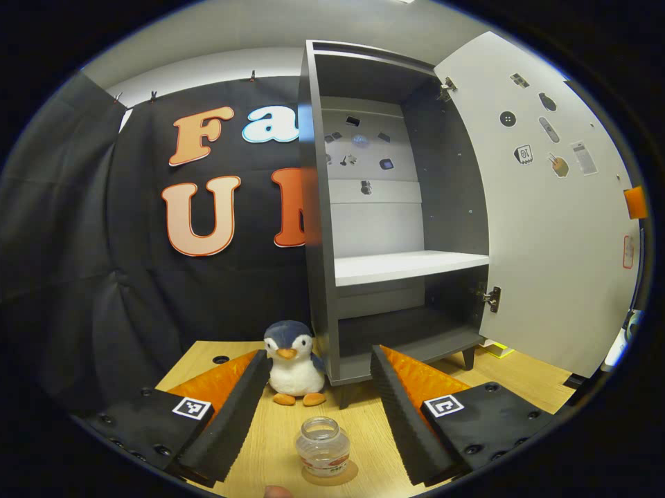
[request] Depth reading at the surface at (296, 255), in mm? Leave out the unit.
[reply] 743
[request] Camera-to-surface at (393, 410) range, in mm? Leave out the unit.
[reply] 80
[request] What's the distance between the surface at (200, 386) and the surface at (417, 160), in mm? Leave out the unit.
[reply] 784
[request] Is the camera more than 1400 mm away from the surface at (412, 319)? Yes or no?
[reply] no
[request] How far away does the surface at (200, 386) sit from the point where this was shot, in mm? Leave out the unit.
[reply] 79
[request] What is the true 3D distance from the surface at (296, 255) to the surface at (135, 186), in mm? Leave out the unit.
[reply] 771
